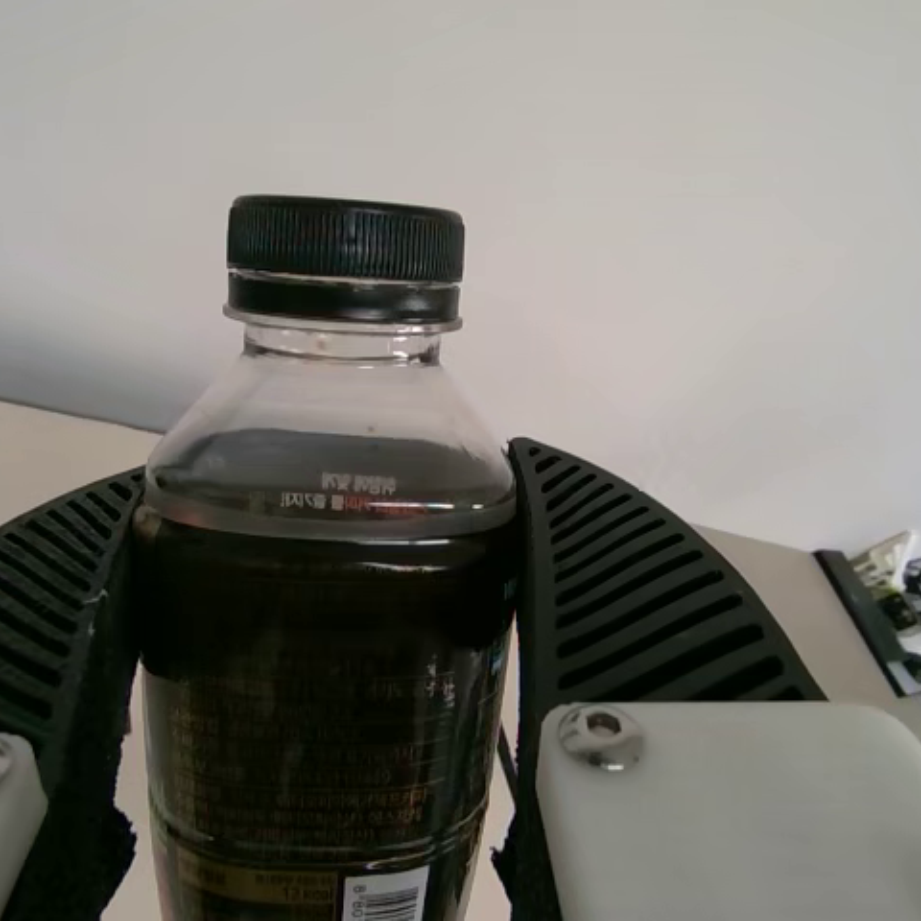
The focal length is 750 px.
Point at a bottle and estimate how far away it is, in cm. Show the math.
Location: (325, 730)
Endpoints: (133, 558), (515, 558)
Size in the image = 515 - 133 = 382 px
Actual size ≈ 5.3 cm
Distance from the camera = focal length * actual size / size in the image = 750 * 5.3 / 382 = 10.4 cm
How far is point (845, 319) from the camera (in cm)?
81.0
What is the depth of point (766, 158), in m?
0.597
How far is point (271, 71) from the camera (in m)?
0.462
